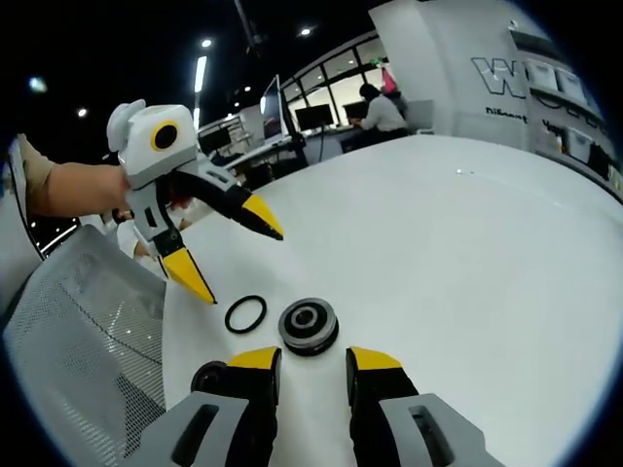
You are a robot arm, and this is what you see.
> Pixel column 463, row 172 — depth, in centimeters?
About 33.4 centimeters.
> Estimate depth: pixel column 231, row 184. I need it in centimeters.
About 18.4 centimeters.
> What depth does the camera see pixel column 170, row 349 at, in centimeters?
About 15.7 centimeters.
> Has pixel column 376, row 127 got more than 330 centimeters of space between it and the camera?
No.
